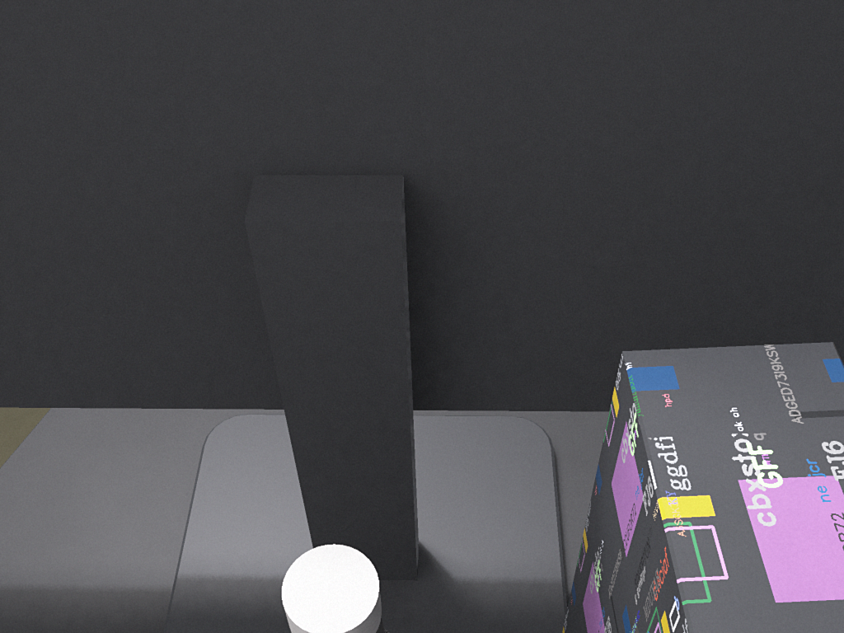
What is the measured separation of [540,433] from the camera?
0.600m

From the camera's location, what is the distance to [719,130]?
1.099ft

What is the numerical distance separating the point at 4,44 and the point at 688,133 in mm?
234

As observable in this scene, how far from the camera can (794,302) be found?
15.71 inches

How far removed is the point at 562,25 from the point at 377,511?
0.876 ft

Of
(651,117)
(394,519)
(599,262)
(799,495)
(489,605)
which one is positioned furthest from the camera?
(489,605)

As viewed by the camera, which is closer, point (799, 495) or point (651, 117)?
point (799, 495)

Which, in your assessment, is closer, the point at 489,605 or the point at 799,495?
the point at 799,495

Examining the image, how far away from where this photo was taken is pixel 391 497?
0.470 meters

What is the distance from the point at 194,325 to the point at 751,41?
0.251 meters

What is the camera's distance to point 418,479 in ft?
1.900

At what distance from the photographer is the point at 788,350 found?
256 millimetres

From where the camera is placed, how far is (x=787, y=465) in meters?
0.232

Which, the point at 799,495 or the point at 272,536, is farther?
the point at 272,536

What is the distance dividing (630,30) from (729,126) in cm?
5.5

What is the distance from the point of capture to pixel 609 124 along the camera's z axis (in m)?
0.334

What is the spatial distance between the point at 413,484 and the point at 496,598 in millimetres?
107

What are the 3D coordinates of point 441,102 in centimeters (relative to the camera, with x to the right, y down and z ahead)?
(0.7, -7.4, 32.9)

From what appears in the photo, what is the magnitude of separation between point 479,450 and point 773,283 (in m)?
0.248

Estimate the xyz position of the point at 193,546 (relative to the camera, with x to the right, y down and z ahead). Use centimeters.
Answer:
(-13.2, 13.3, 55.1)

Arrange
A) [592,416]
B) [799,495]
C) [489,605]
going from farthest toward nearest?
[592,416], [489,605], [799,495]

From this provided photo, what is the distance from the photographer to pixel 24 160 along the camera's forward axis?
0.352m

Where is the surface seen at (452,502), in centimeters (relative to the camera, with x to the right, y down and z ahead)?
(1.8, 11.0, 56.8)
